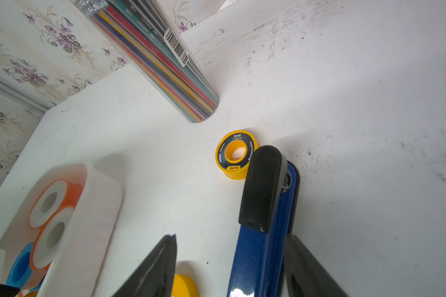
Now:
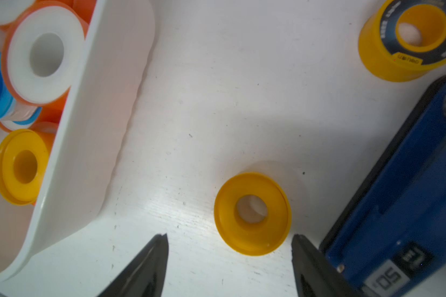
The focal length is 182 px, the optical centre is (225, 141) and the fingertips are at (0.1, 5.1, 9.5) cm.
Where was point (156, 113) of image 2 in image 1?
[120, 251]
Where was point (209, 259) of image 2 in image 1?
out of view
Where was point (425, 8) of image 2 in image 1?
[235, 141]
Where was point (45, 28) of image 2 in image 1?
[58, 220]
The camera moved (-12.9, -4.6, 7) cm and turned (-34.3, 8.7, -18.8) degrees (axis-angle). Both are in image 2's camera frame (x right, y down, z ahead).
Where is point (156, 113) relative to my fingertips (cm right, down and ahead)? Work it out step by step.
Same point in image 1: (120, 251)
Lens distortion: small
Without the rotation = (120, 251) rotated by (34.3, -8.7, 18.8) degrees = (80, 95)
Shift in x = 80 - 156 = -76 px
Pixels from centre = 80 - 225 = -145 px
Depth = (focal length * move right - pixels from centre * move ahead) / shift = (182 * (-12.9) - (-145) * 7) / (-76) = (-2347.8 - (-1015)) / (-76) = -1332.8 / (-76) = 17.5 cm
Right of the camera = (x - centre x) * depth / focal length = (156 - 225) * 17.5 / 182 = -6.6 cm
Down from the camera = (y - centre y) * depth / focal length = (113 - 141) * 17.5 / 182 = -2.7 cm
Offset = (right, down, depth) - fingertips = (-6.6, -2.7, 17.5) - (0.1, 5.1, 9.5) = (-6.7, -7.8, 8.0) cm
Between the fingers? no
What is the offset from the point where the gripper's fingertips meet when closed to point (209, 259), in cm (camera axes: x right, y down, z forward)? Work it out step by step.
Same point in image 1: out of view, so can't triangulate
Estimated depth ~ 15.6 cm
Right of the camera ~ -1.4 cm
Down from the camera ~ 9.5 cm
Offset = (right, down, depth) - fingertips = (-1.4, 9.5, 15.6) - (0.1, 5.1, 9.5) = (-1.5, 4.4, 6.1) cm
Between the fingers? no
